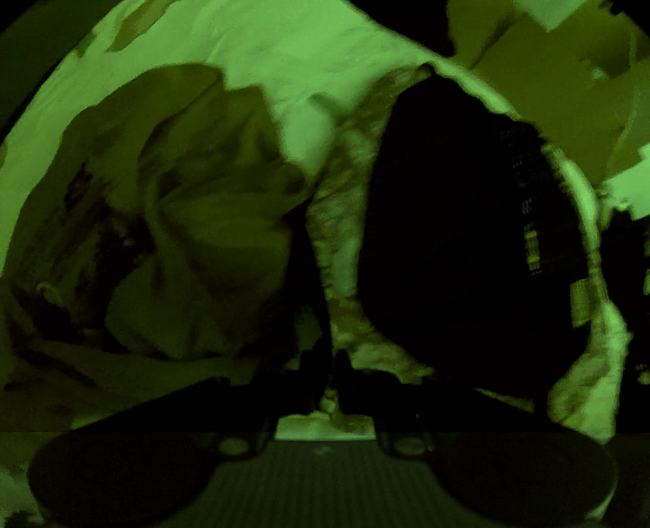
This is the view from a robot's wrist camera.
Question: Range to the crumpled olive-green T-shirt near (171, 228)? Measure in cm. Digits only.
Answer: 17.7

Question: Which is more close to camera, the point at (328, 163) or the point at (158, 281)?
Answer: point at (158, 281)

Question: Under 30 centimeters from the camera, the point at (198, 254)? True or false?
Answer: True

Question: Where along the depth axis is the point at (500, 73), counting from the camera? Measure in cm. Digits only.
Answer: 44.5

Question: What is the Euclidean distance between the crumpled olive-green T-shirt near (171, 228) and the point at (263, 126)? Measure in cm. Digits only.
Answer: 13.4

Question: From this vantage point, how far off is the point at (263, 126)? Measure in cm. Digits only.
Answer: 24.4

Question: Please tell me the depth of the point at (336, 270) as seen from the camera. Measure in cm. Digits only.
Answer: 25.2

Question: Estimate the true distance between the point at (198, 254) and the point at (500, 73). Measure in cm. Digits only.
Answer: 69.4

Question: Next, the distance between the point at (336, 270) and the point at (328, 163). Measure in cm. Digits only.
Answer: 9.9

